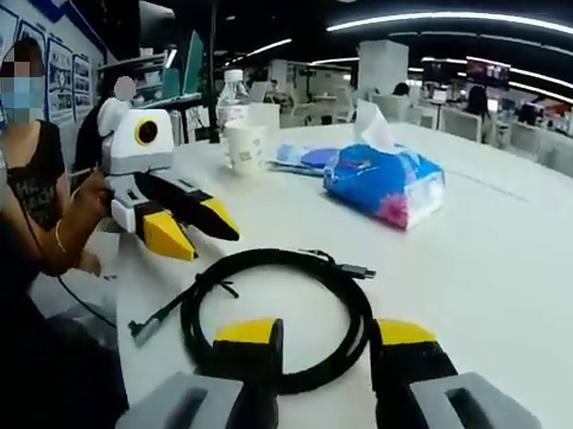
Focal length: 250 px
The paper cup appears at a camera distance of 0.365 metres.
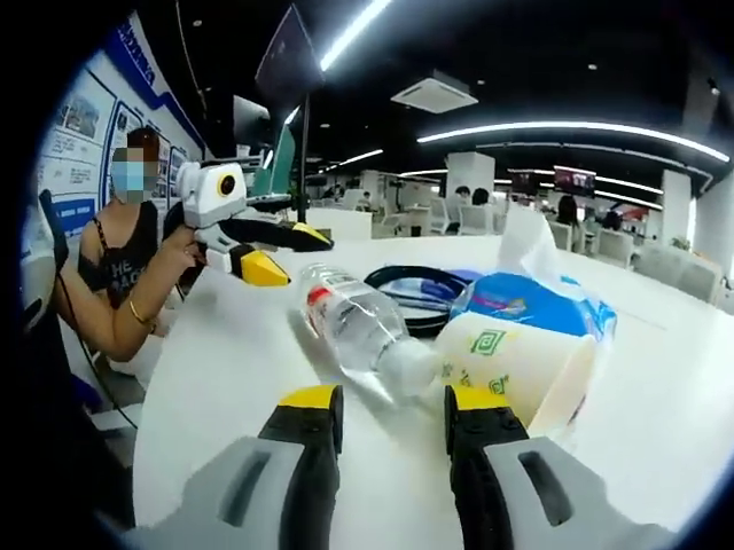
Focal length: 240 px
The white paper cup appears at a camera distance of 0.086 metres.
